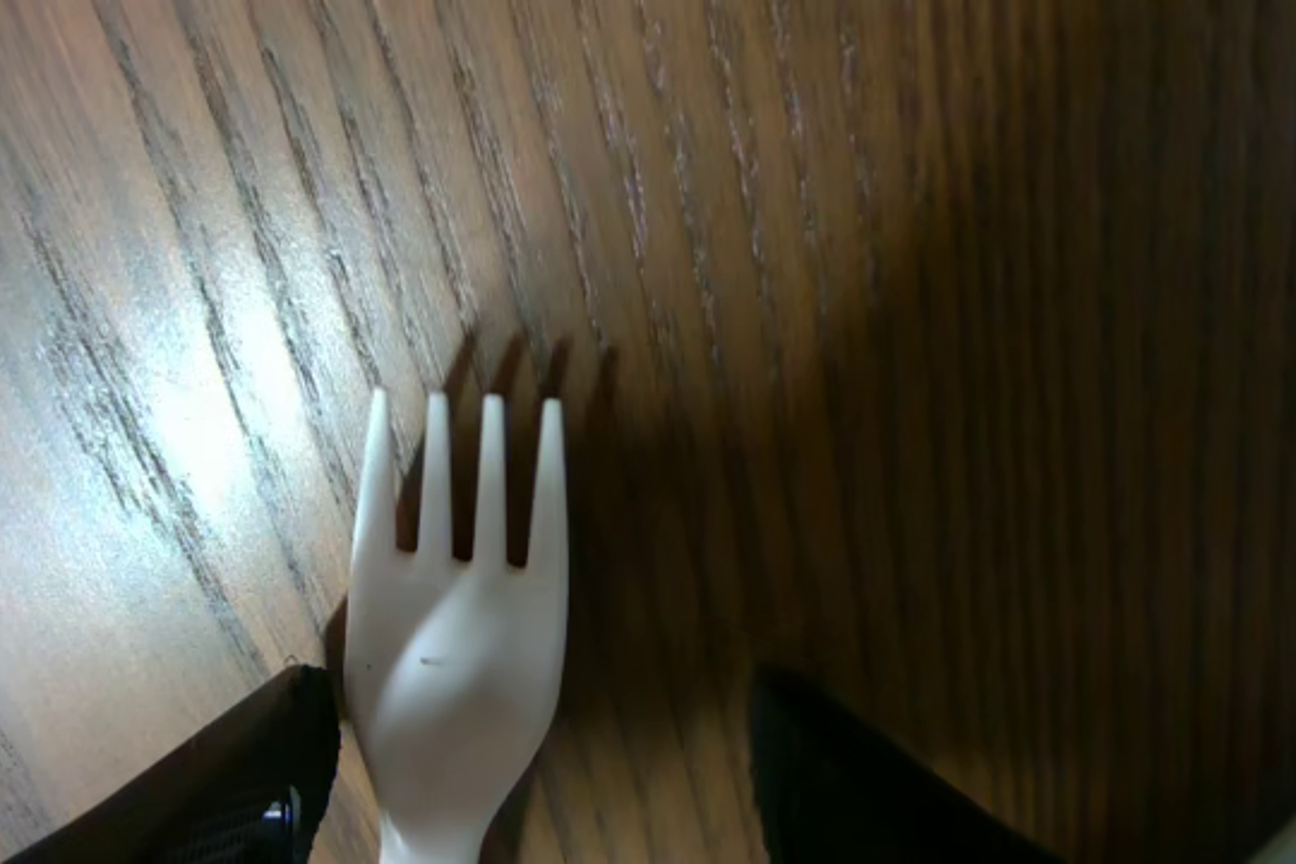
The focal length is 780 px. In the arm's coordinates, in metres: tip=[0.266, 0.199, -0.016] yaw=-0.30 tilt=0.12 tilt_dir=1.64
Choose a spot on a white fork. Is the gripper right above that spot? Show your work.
White fork: pixel (459, 622)
Going straight down, the gripper lands at: (529, 709)
Gap right in the picture ≈ -0.007 m
Gap up in the picture ≈ 0.016 m
Picture right, in the arm's axes = (cos(yaw), sin(yaw)) = (cos(-0.30), sin(-0.30)) = (0.955, -0.296)
Picture up, in the arm's axes = (-sin(yaw), cos(yaw)) = (0.296, 0.955)
Move = gap right · picture right + gap up · picture up = -0.007 · (0.955, -0.296) + 0.016 · (0.296, 0.955) = (-0.002, 0.017) m
New position = tip + move = (0.266, 0.199) + (-0.002, 0.017) = (0.264, 0.216) m
Distance to move = √((-0.002)² + 0.017²) = 0.017 m
Lined up (within 0.02 m)? 0.017 < 0.02, so yes
